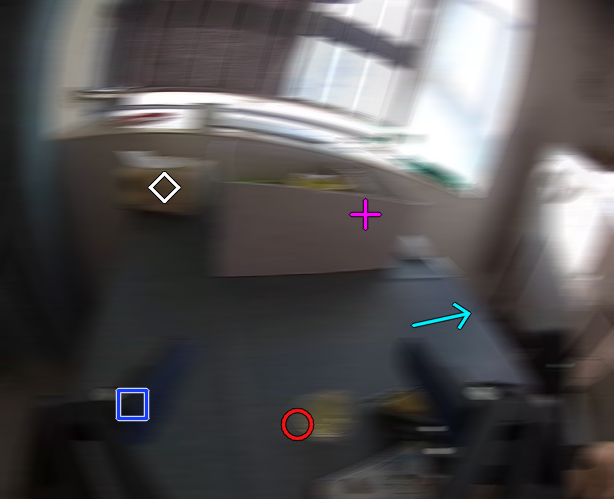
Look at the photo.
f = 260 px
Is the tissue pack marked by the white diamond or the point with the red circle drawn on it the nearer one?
the point with the red circle drawn on it
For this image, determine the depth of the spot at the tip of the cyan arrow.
14.4 inches
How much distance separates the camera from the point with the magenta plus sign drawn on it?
12.7 inches
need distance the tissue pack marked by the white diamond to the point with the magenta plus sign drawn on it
11.7 inches
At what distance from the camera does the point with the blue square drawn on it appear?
2.1 inches
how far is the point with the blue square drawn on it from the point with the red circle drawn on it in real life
6.3 inches
